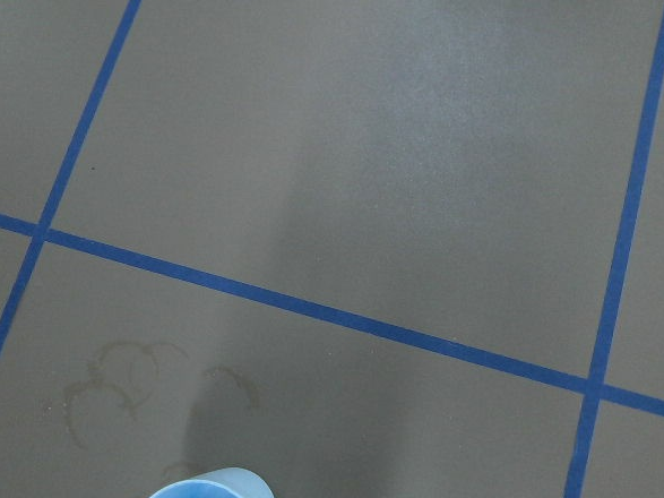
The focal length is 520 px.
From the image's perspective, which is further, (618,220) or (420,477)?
(618,220)

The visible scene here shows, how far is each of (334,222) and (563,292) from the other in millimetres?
162

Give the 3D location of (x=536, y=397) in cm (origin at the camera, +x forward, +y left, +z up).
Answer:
(34.0, -13.3, -9.7)

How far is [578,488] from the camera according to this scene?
0.328 m

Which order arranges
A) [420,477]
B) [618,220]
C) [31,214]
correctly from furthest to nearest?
[31,214] > [618,220] > [420,477]

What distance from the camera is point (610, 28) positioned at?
1.262 ft

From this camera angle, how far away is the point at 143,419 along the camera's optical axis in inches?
13.85

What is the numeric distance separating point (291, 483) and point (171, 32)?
34.4 centimetres

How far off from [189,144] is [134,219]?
6.8cm

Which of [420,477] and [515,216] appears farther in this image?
[515,216]

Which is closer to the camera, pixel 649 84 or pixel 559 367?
pixel 559 367

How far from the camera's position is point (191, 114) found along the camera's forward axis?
392 millimetres

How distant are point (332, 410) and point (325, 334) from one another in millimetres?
50

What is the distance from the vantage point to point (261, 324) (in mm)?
359

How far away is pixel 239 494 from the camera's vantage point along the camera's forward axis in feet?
0.861

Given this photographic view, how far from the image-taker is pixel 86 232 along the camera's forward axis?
14.93 inches

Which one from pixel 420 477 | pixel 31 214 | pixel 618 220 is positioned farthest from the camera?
pixel 31 214

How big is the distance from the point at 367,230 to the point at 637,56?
233 millimetres

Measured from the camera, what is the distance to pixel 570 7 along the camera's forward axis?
1.278 feet

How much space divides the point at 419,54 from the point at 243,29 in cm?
13.6

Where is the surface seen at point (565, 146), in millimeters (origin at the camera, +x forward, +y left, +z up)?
(370, -164, 72)

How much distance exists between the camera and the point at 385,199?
0.370 m

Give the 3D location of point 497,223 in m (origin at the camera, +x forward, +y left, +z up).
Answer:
(0.363, -0.114, 0.018)
